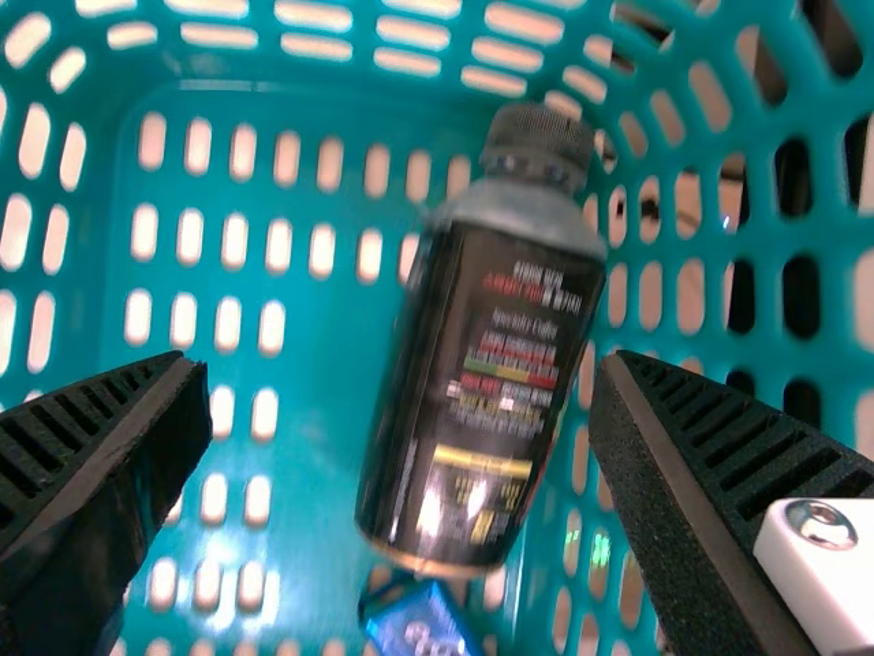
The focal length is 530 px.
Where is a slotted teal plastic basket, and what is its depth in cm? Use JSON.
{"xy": [223, 170], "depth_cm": 22.2}
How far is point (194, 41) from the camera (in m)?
0.19
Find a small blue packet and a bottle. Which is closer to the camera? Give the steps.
Small blue packet: pixel (419, 622), depth ≈ 22.1 cm
Bottle: pixel (505, 283), depth ≈ 17.2 cm
Depths: 17.2 < 22.1
Closer to the camera: bottle
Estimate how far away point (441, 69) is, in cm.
20.3
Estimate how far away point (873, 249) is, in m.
0.12
